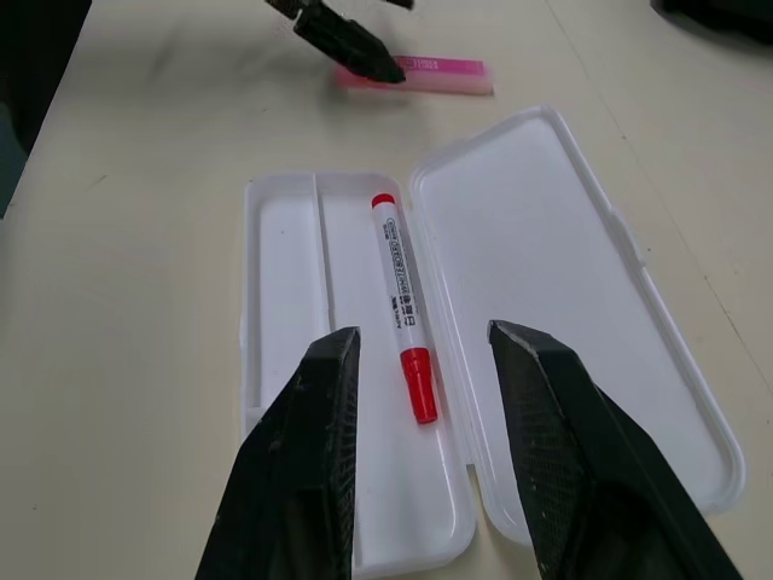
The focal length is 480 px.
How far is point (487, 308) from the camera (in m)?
0.217
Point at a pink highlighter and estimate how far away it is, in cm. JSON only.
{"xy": [430, 75], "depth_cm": 33.1}
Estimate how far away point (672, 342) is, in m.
0.171
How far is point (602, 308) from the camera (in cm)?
18.8
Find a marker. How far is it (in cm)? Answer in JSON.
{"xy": [414, 353], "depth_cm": 21.7}
